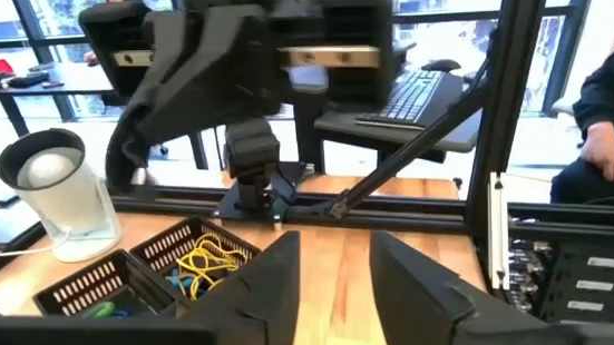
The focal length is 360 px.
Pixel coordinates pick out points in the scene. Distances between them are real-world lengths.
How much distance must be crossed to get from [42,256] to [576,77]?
12.242ft

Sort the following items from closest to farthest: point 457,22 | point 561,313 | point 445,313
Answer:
point 445,313, point 561,313, point 457,22

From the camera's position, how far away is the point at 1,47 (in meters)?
3.494

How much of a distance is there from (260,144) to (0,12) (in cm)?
423.5

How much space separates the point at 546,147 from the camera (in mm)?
2792

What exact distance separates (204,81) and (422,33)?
10.490 ft

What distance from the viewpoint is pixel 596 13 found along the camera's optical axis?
281.7cm

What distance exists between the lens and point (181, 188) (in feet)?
2.396

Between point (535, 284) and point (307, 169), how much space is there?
0.448 metres

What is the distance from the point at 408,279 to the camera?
7.5cm

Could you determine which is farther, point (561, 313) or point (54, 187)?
point (561, 313)

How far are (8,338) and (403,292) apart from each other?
6.8 cm

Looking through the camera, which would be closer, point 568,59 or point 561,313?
point 561,313

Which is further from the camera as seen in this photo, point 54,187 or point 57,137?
point 57,137

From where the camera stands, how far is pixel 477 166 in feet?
1.652

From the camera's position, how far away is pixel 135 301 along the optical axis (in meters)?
0.472

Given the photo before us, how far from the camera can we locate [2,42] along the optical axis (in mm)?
3471

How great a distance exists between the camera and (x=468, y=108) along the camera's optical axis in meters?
0.465

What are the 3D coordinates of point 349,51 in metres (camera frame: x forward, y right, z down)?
(0.178, 0.021, -0.059)

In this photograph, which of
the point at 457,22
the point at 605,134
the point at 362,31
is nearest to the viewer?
the point at 362,31

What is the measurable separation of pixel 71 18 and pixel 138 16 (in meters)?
4.008

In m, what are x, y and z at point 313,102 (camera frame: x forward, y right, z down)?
(0.854, 0.015, -0.163)

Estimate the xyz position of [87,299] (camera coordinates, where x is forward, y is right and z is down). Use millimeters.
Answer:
(462, -290, 169)
